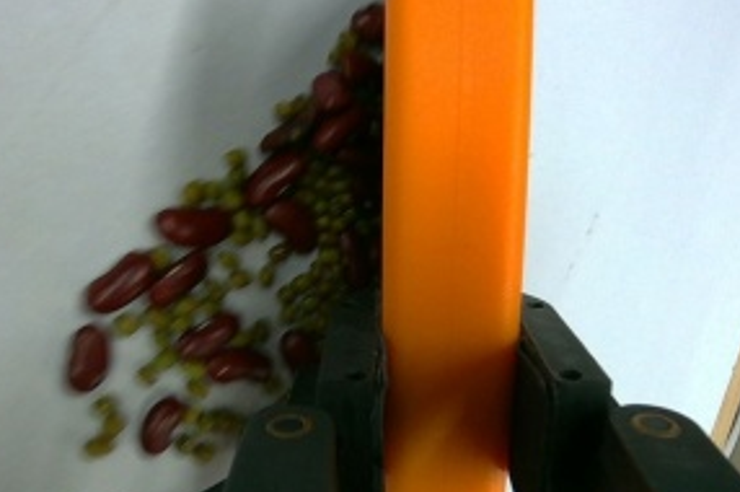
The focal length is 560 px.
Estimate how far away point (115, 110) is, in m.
0.105
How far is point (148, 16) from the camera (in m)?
0.104
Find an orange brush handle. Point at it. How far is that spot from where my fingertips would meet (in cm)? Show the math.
Where the fingertips would meet: at (431, 333), depth ≈ 11.2 cm
Orange brush handle: at (459, 47), depth ≈ 7.5 cm
Ahead = object depth - fingertip depth = 7.5 - 11.2 = -3.7 cm
Right of the fingertips ≈ 0.1 cm
Down from the fingertips ≈ -4.0 cm
Total distance = √(ahead² + right² + down²) = √((-3.7)² + 0.1² + (-4.0)²) = 5.4 cm
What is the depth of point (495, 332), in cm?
8.1
